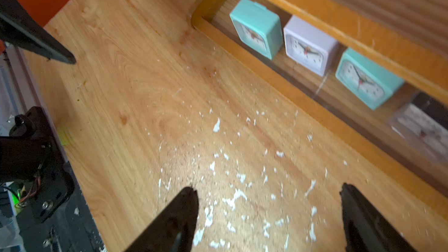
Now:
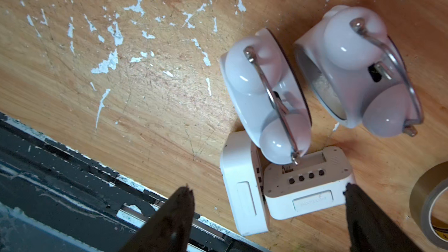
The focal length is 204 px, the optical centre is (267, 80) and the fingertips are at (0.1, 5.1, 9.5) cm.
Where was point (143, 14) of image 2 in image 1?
[234, 209]
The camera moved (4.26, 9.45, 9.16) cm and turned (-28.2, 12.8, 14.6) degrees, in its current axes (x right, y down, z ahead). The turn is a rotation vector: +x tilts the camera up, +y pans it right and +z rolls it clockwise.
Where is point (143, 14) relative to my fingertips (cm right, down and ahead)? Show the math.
Match in image 1: (234, 209)
Lens distortion: small, but non-square pixels can throw off triangulation
Estimated depth ≈ 21.2 cm
Right of the camera ≈ -12.9 cm
Down from the camera ≈ -6.5 cm
Offset = (right, down, depth) - fingertips = (-12.9, -6.5, 21.2) - (0.1, 5.1, 9.5) = (-13.0, -11.6, 11.7) cm
Between the fingers? no
